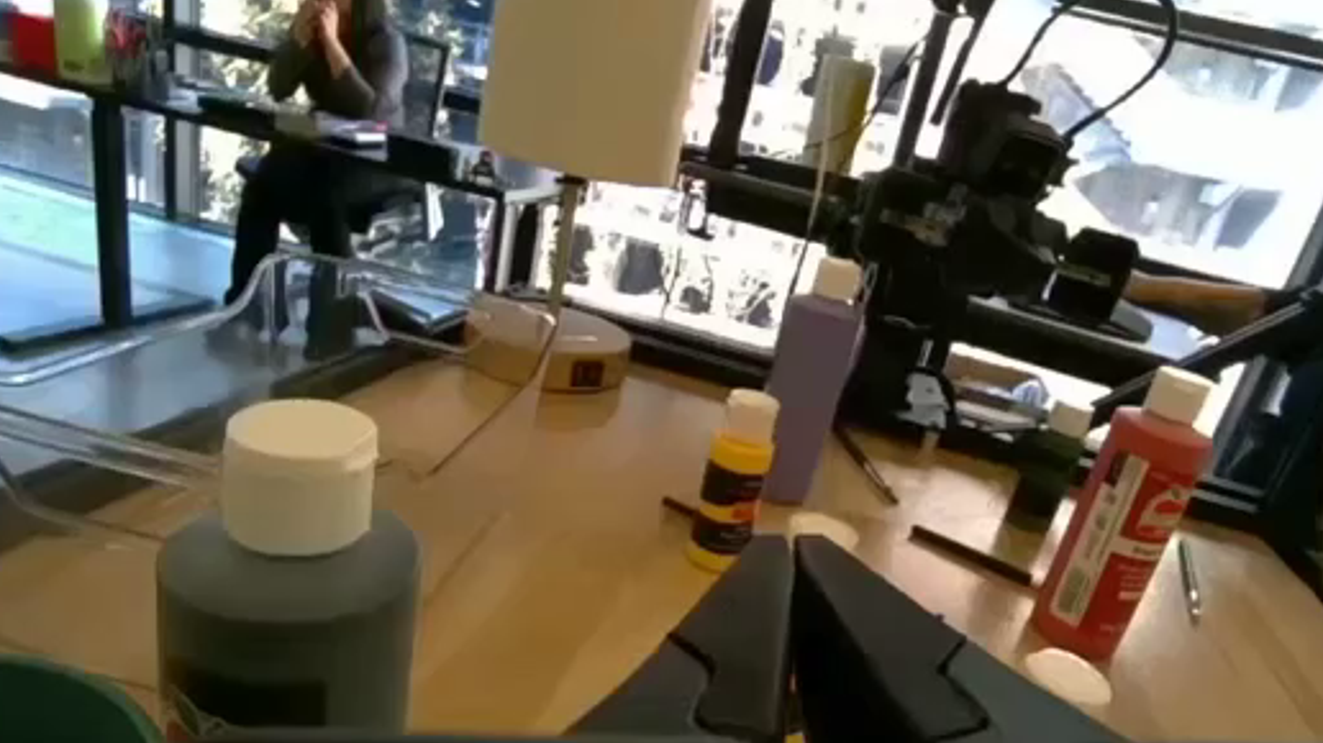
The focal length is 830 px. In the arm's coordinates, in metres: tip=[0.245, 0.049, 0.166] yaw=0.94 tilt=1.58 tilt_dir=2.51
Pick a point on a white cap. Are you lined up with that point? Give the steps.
White cap: at (298, 452)
Where the gripper would land if lowered straight down: below the image
Error right in the image ≈ -0.091 m
Error up in the image ≈ 0.064 m
Image right, in the arm's axes = (cos(yaw), sin(yaw)) = (cos(0.94), sin(0.94)) = (0.590, 0.808)
Image up, in the arm's axes = (-sin(yaw), cos(yaw)) = (-0.808, 0.590)
Move = error right × image right + error up × image up = -0.091 × (0.590, 0.808) + 0.064 × (-0.808, 0.590) = (-0.105, -0.036) m
Goal = tip + move = (0.245, 0.049) + (-0.105, -0.036) = (0.140, 0.013) m
Length of the move = √((-0.105)² + (-0.036)²) = 0.111 m
Lined up (within 0.02 m)? 0.111 ≥ 0.02, so no
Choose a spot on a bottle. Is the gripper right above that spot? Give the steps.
Bottle: at (1152, 457)
Where the gripper would land if lowered straight down: below the image
Error right in the image ≈ 0.233 m
Error up in the image ≈ 0.295 m
Image right, in the arm's axes = (cos(yaw), sin(yaw)) = (cos(0.94), sin(0.94)) = (0.590, 0.808)
Image up, in the arm's axes = (-sin(yaw), cos(yaw)) = (-0.808, 0.590)
Move = error right × image right + error up × image up = 0.233 × (0.590, 0.808) + 0.295 × (-0.808, 0.590) = (-0.101, 0.362) m
Goal = tip + move = (0.245, 0.049) + (-0.101, 0.362) = (0.144, 0.411) m
Length of the move = √((-0.101)² + 0.362²) = 0.376 m
Lined up (within 0.02 m)? 0.376 ≥ 0.02, so no
